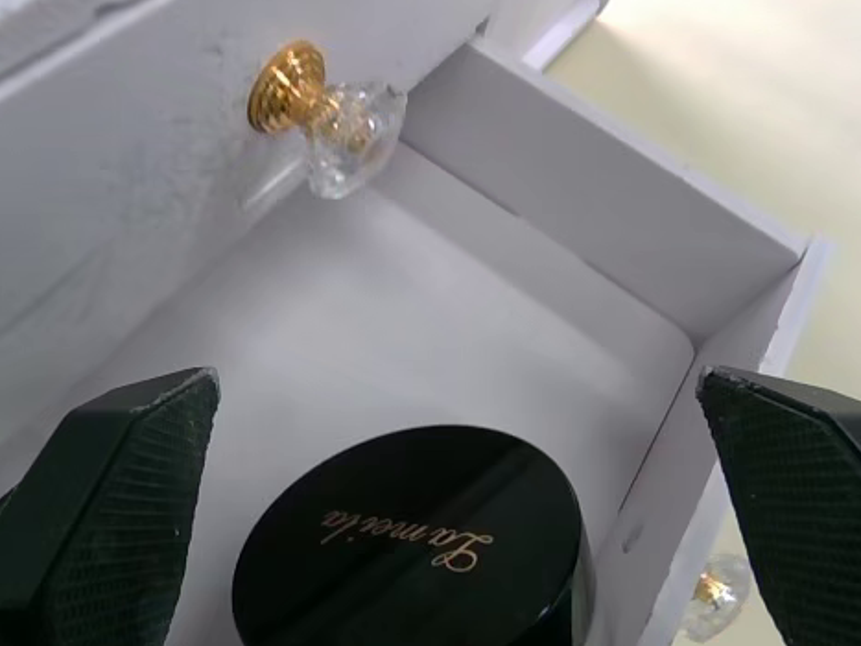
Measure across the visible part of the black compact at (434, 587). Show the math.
Actual size ~ 4.3 cm
Edges: (242, 642), (586, 544)
Apparent size = sqrt((586 - 242)**2 + (642 - 544)**2) = 358 px
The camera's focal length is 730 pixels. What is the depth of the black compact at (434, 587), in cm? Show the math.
Depth = focal length * actual size / apparent size = 730 * 4.3 / 358 = 8.8 cm
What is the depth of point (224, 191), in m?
0.10
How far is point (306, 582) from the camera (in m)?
0.09
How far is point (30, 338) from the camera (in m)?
0.09
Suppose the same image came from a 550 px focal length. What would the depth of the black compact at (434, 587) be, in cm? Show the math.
Depth = focal length * actual size / apparent size = 550 * 4.3 / 358 = 6.6 cm
